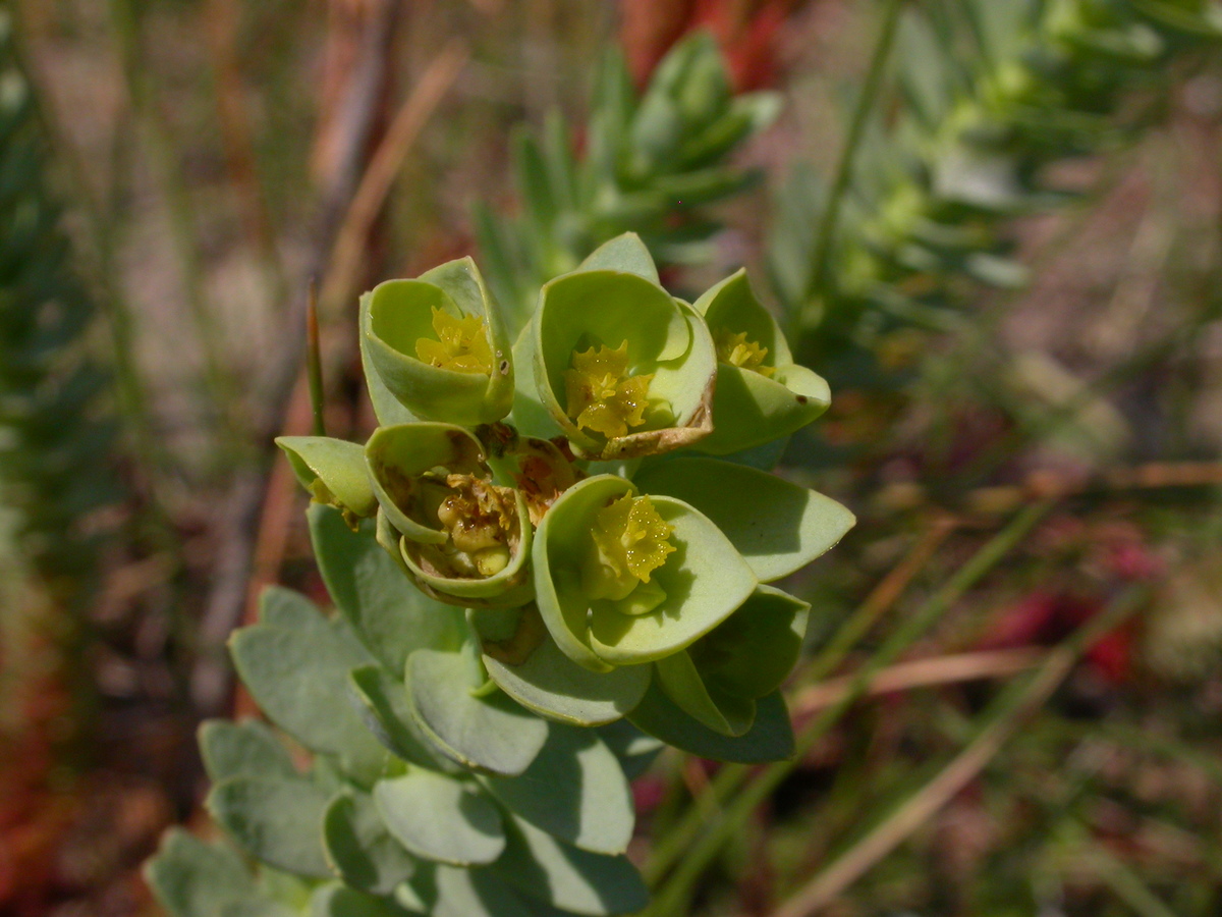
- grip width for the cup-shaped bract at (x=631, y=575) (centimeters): 1.2
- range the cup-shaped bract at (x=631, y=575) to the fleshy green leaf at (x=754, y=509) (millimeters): 9
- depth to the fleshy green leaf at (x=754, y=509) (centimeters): 8.8
